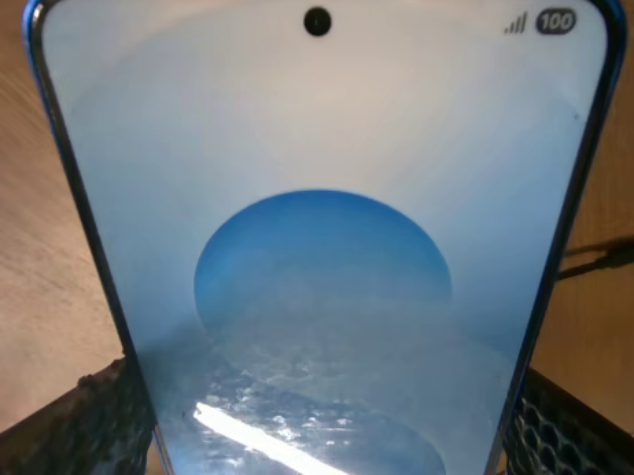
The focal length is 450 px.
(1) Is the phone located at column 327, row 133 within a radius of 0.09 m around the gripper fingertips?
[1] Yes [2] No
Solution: [1] Yes
